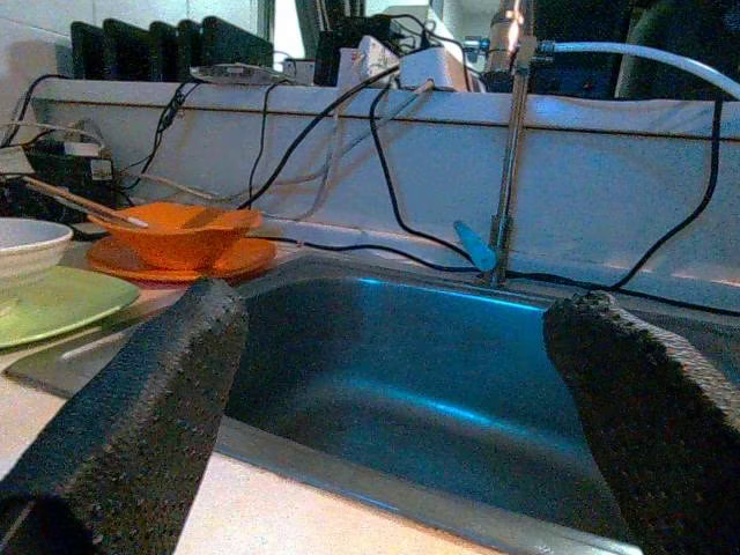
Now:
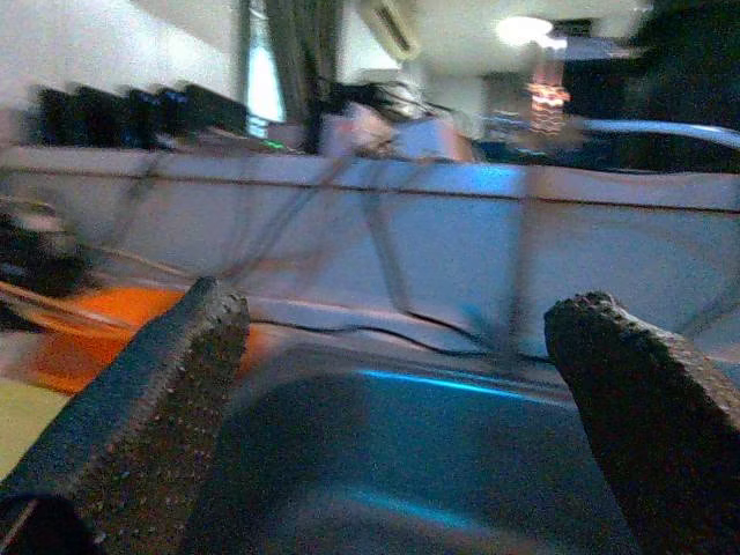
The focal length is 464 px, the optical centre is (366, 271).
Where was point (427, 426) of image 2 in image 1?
[415, 326]
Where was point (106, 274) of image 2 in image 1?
[139, 195]
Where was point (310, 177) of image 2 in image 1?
[320, 106]
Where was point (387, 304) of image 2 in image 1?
[388, 225]
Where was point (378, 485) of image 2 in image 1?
[372, 376]
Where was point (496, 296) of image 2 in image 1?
[485, 217]
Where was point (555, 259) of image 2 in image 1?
[539, 183]
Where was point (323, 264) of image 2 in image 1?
[331, 187]
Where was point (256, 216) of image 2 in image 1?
[272, 143]
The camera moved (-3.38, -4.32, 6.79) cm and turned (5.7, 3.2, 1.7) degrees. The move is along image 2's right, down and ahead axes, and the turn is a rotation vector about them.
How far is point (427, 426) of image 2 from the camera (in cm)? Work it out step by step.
Match in image 1: (415, 326)
Lens distortion: small
Corrected for the turn = (415, 326) rotated by (-5.7, -3.2, -1.7) degrees = (392, 372)
Disparity in y = 372 − 426 = -54 px
Pixels from centre = 372 − 271 = 101 px
Depth = (focal length × move down − pixels from centre × move ahead) / disparity = (464 × (-4.32) − 101 × 6.79) / (-54) = (-2004.48 − 685.79) / (-54) = -2690.27 / (-54) = 49.8 cm
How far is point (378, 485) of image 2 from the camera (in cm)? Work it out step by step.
Match in image 1: (372, 376)
Lens distortion: small
Corrected for the turn = (372, 376) rotated by (-5.7, -3.2, -1.7) degrees = (350, 426)
Disparity in y = 426 − 485 = -59 px
Pixels from centre = 426 − 271 = 155 px
Depth = (focal length × move down − pixels from centre × move ahead) / disparity = (464 × (-4.32) − 155 × 6.79) / (-59) = (-2004.48 − 1052.45) / (-59) = -3056.93 / (-59) = 51.8 cm
